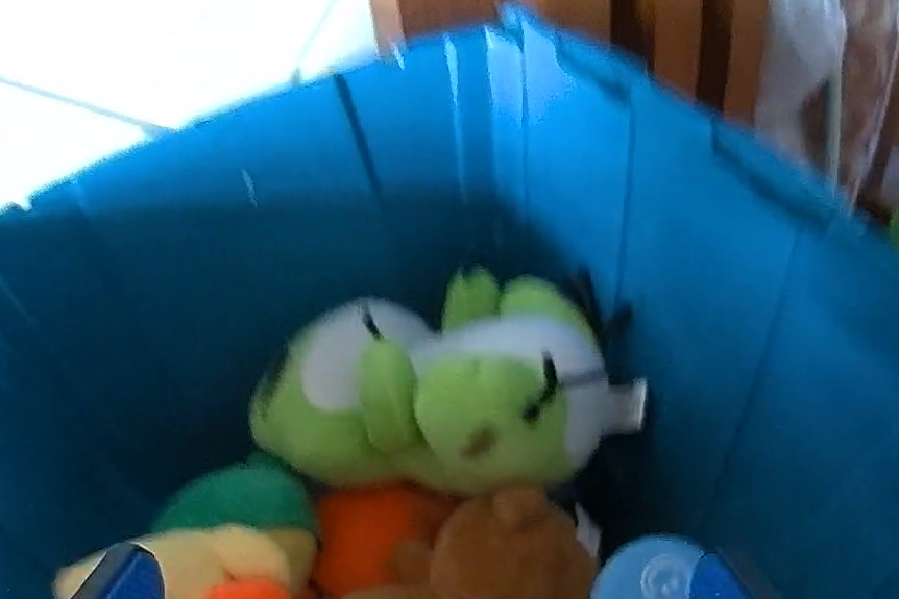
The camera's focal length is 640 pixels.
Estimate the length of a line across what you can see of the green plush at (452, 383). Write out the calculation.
True size ≈ 20.2 cm
Opposite edges: (250, 406), (603, 367)
Apparent size = √((603 - 250)² + (406 - 367)²) = 355 px
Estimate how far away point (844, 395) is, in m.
0.202
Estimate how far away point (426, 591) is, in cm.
29.4
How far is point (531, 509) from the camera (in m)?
0.305
